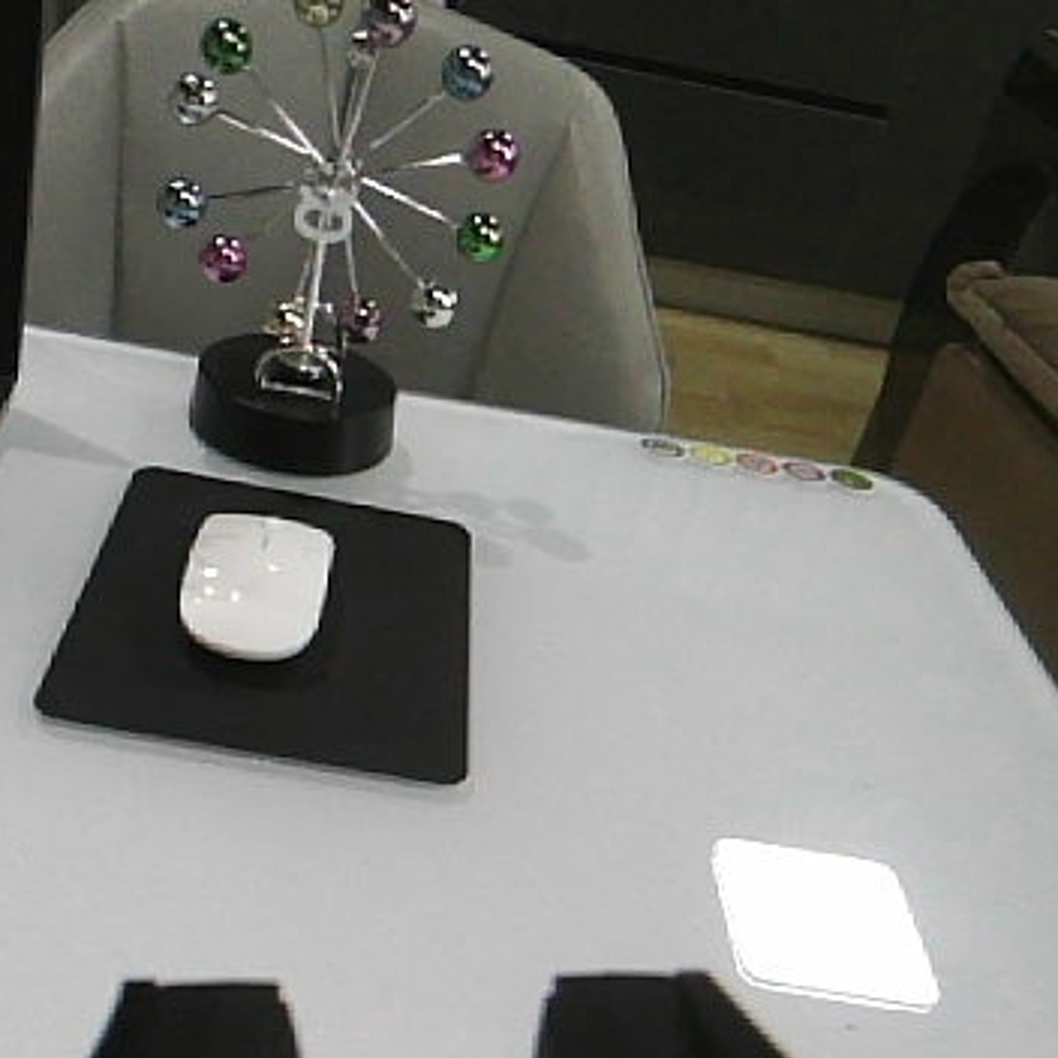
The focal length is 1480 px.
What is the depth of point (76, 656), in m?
0.57
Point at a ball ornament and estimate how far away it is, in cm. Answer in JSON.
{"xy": [329, 226], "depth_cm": 69.1}
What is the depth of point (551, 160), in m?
0.94
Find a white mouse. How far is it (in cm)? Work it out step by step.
Pixel: (250, 581)
Opposite edges: (185, 574), (324, 600)
Span in the image = √((324 - 185)² + (600 - 574)²) = 141 px
Real span ≈ 5.7 cm
Distance = focal length × real span / span in the image = 1480 × 5.7 / 141 = 59.8 cm
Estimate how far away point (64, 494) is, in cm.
68.1
